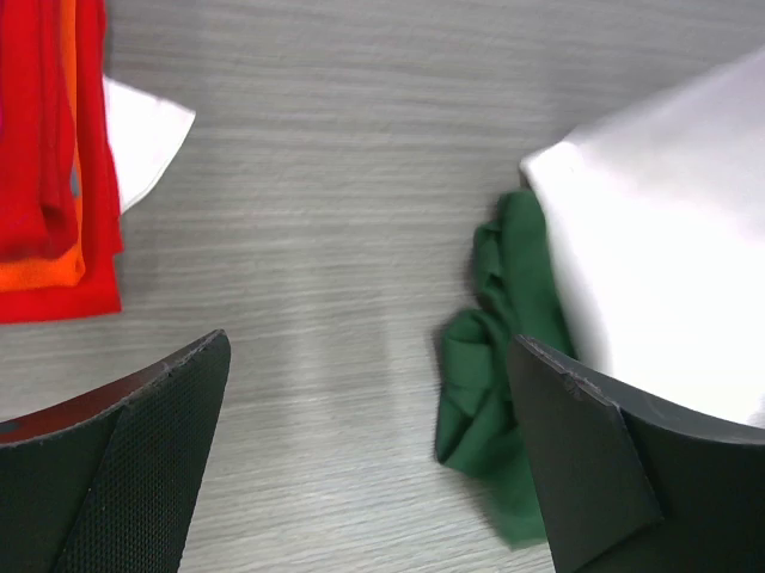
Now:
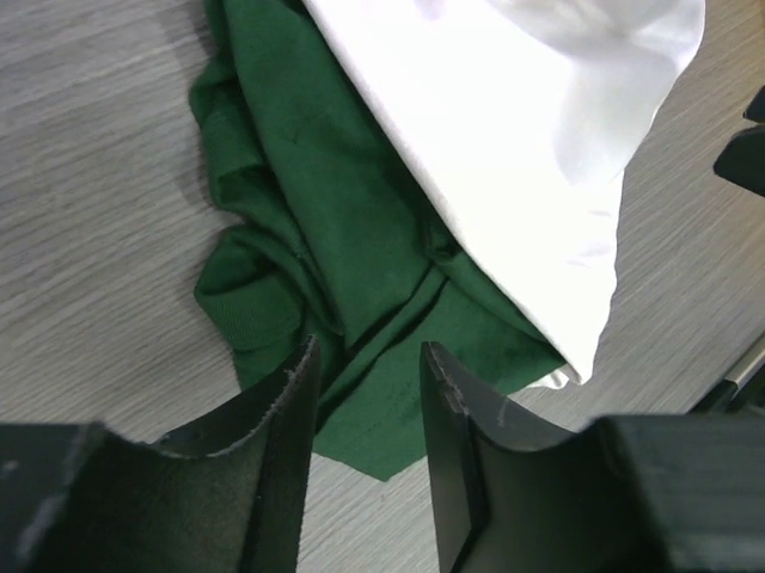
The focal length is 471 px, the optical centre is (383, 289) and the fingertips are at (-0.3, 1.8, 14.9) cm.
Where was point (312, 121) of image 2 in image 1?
[536, 277]
